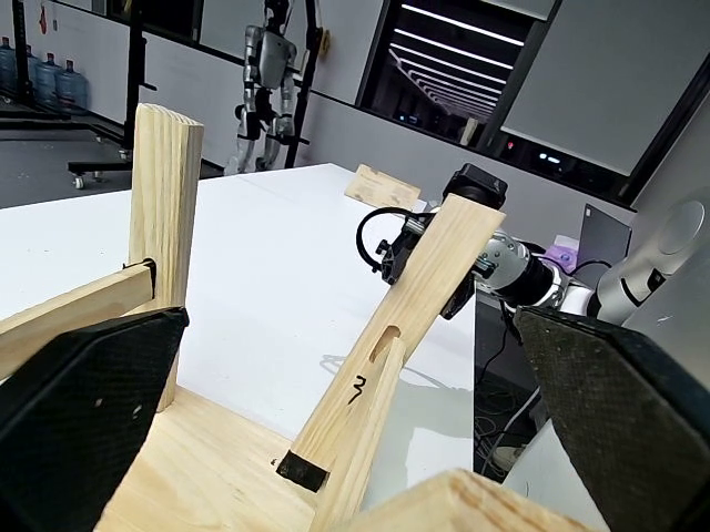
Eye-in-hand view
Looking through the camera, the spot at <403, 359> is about 0.220 m away.
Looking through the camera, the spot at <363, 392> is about 0.220 m away.
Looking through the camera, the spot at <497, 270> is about 0.352 m away.
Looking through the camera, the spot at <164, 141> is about 0.181 m away.
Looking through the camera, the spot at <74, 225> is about 0.476 m away.
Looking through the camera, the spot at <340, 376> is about 0.235 m away.
